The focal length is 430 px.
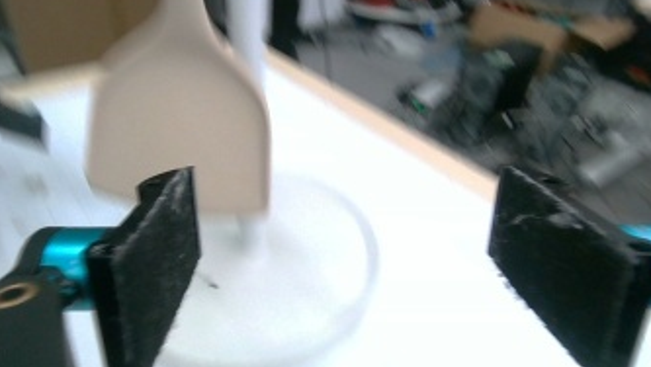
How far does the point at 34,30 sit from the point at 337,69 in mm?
1372

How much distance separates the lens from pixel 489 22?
2.309 metres

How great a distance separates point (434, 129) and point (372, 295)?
1.512 m

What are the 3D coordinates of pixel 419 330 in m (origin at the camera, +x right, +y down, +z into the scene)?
(0.064, 0.101, 0.296)

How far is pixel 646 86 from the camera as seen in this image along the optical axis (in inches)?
86.96

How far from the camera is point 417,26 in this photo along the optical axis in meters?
2.751

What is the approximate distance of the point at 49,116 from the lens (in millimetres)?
463

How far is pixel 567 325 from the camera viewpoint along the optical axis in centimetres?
8.0

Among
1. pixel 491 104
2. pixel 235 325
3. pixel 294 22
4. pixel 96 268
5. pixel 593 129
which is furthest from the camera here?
pixel 294 22

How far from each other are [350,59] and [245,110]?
7.454 feet

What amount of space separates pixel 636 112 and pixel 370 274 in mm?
1966

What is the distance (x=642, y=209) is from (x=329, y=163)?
1.522 meters

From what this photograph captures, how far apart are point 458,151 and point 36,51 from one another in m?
1.701

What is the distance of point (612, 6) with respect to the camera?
2438 millimetres

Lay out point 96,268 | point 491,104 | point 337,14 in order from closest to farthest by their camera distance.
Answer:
point 96,268
point 491,104
point 337,14

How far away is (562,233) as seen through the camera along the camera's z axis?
0.265 feet

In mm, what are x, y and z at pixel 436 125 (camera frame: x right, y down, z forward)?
(445, -232, 1729)

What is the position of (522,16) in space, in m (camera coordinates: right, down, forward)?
(0.994, -0.845, 2.183)

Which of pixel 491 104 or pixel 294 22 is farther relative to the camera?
pixel 294 22

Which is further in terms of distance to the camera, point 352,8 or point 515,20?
point 352,8

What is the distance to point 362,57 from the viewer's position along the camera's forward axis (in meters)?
2.402

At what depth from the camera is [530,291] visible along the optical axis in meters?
0.092

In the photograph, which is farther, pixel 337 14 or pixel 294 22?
pixel 337 14
